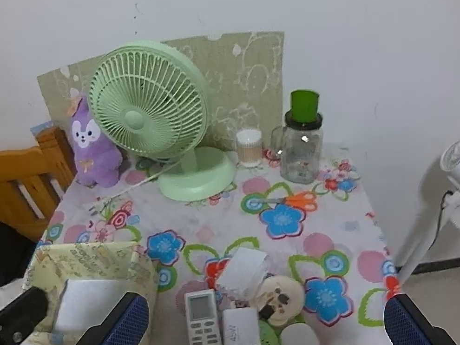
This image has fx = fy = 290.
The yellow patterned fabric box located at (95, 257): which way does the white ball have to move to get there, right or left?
left
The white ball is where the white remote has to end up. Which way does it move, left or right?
right
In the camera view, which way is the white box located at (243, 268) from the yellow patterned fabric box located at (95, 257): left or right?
right
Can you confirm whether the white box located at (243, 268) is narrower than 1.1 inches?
no
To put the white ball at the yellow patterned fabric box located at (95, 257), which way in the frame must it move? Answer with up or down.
up
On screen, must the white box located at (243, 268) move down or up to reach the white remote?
down
